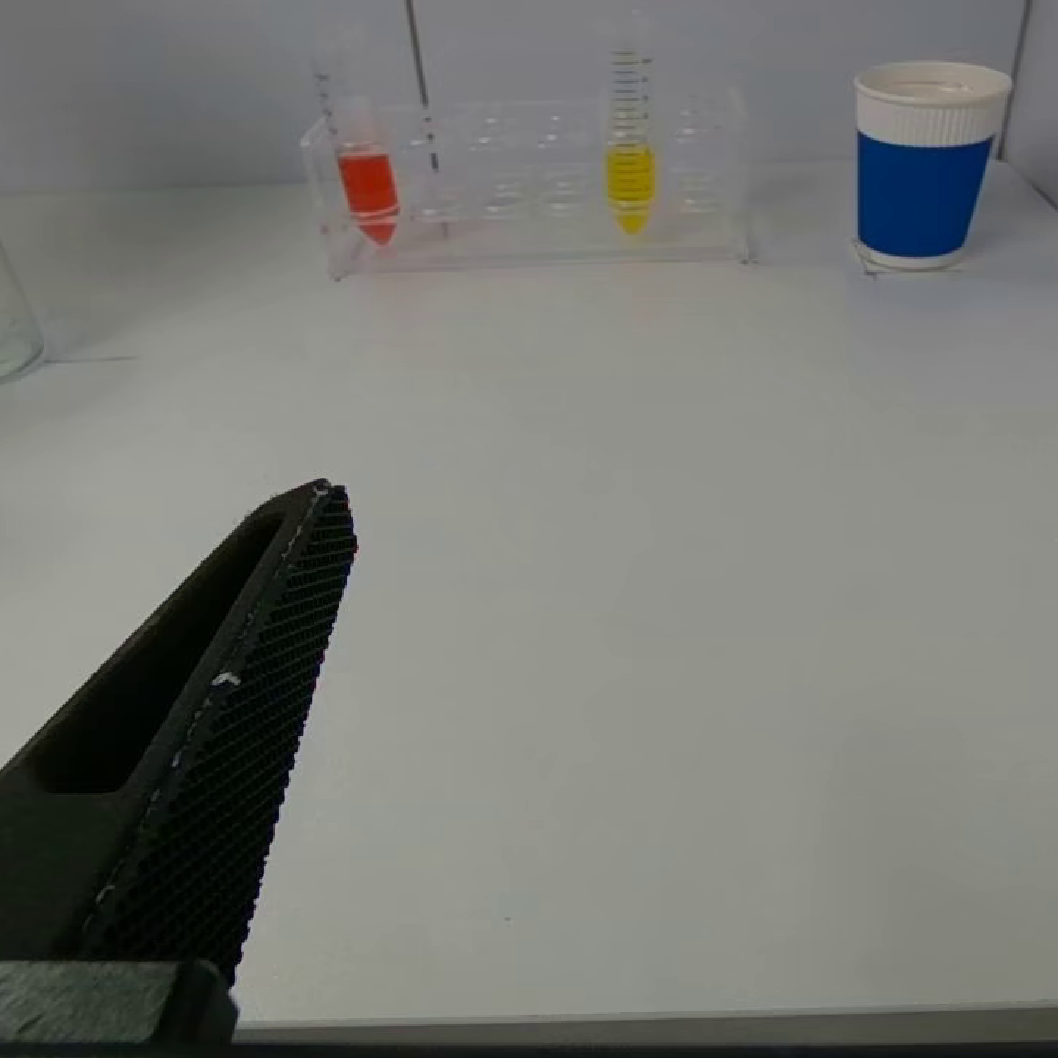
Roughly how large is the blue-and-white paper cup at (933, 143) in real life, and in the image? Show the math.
Physical size ~ 10.7 cm
Edge pixels: (933, 62), (933, 268)
Size in the image = 268 - 62 = 206 px
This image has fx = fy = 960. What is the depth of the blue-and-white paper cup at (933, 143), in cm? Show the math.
Depth = focal length * physical size / size in the image = 960 * 10.7 / 206 = 49.9 cm
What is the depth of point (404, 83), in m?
0.64
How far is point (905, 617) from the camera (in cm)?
30.7
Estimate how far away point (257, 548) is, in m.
0.11
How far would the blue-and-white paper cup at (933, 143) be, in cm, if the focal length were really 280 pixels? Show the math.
Depth = focal length * physical size / size in the image = 280 * 10.7 / 206 = 14.5 cm
